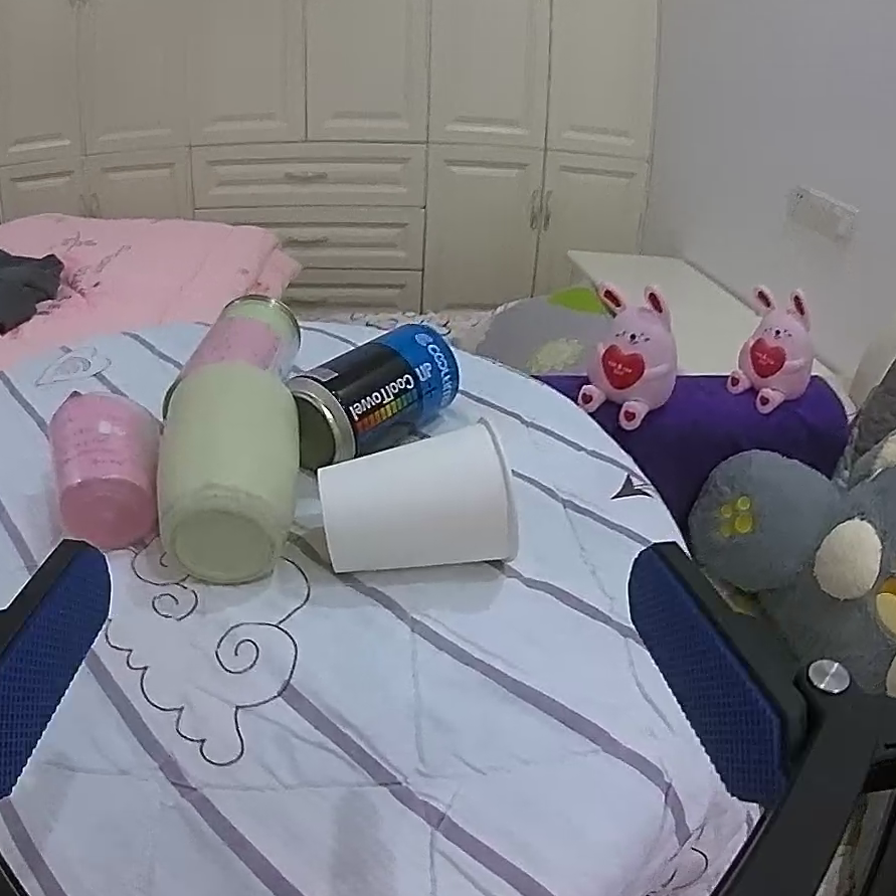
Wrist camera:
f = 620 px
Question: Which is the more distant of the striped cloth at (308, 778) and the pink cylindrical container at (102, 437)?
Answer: pink cylindrical container

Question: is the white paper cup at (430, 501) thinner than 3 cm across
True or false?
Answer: False.

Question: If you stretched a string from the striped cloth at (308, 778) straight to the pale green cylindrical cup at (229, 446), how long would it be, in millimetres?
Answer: 157

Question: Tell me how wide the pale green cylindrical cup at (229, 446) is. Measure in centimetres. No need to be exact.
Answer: 7

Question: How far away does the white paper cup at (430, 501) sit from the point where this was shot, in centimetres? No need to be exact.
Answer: 27

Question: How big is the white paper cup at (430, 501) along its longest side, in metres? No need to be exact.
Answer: 0.08

